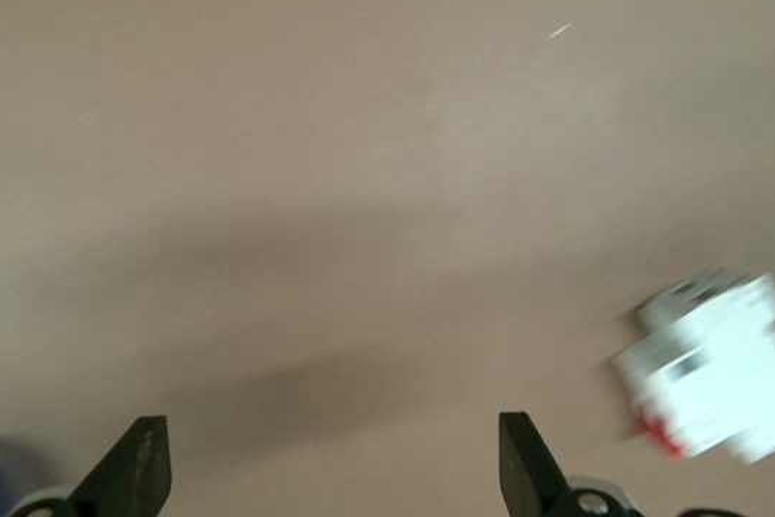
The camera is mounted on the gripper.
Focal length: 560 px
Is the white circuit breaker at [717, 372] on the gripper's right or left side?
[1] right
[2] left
[1]
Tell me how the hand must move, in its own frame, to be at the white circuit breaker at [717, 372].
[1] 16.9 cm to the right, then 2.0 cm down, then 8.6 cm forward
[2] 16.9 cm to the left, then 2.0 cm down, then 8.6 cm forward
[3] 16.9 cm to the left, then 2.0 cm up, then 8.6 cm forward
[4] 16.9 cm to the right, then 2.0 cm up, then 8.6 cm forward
[1]
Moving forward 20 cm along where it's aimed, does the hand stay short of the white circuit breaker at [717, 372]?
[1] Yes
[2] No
[2]
